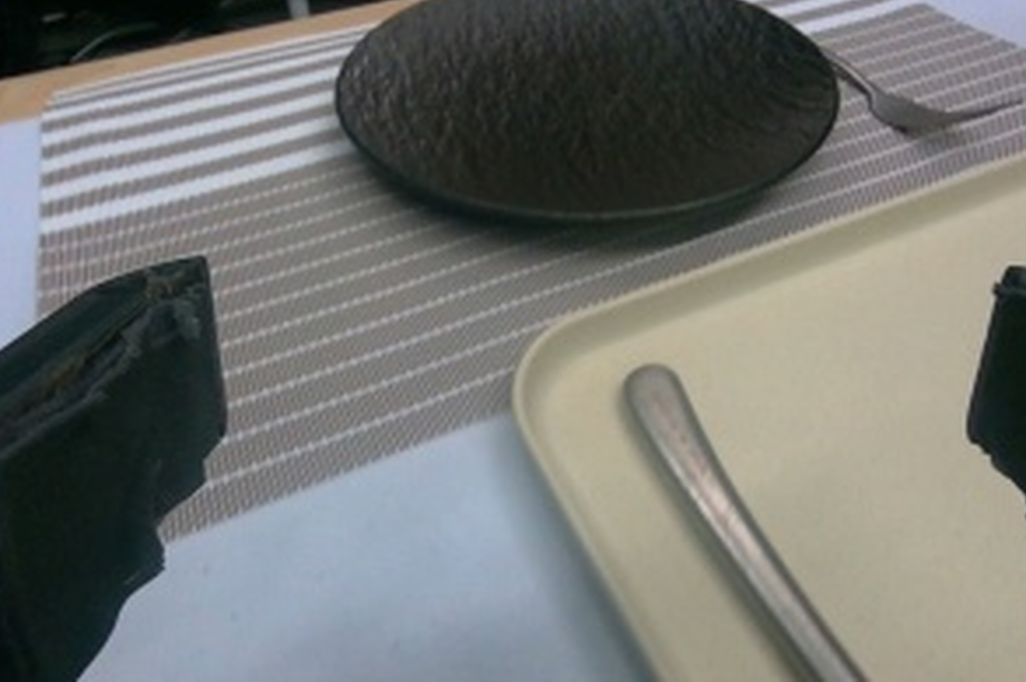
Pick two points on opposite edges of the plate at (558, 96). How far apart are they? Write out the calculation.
Real size ≈ 20.1 cm
Edges: (337, 97), (838, 97)
Size in pixels = 838 − 337 = 501 px
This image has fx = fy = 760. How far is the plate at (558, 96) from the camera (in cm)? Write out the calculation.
Depth = focal length × real size / size in pixels = 760 × 20.1 / 501 = 30.5 cm
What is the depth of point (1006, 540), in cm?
18.4
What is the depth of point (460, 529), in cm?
19.2
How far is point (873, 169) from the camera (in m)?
0.303
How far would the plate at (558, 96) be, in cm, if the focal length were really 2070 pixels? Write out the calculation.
Depth = focal length × real size / size in pixels = 2070 × 20.1 / 501 = 83.0 cm
